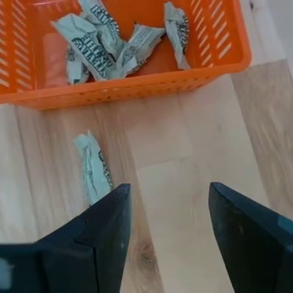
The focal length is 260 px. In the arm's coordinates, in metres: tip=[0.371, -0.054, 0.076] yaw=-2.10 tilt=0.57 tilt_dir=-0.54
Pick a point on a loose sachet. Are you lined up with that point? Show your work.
Loose sachet: at (92, 166)
Where the gripper would land: (163, 200)
Offset right in the picture ≈ -0.048 m
Offset up in the picture ≈ 0.022 m
Picture right, in the arm's axes = (cos(yaw), sin(yaw)) = (cos(-2.10), sin(-2.10)) = (-0.505, -0.863)
Picture up, in the arm's axes = (-sin(yaw), cos(yaw)) = (0.863, -0.505)
Move = offset right × picture right + offset up × picture up = -0.048 × (-0.505, -0.863) + 0.022 × (0.863, -0.505) = (0.043, 0.030) m
Target = tip + move = (0.371, -0.054) + (0.043, 0.030) = (0.414, -0.024) m
Distance to move = √(0.043² + 0.030²) = 0.052 m
Lined up (within 0.02 m)? 0.052 ≥ 0.02, so no
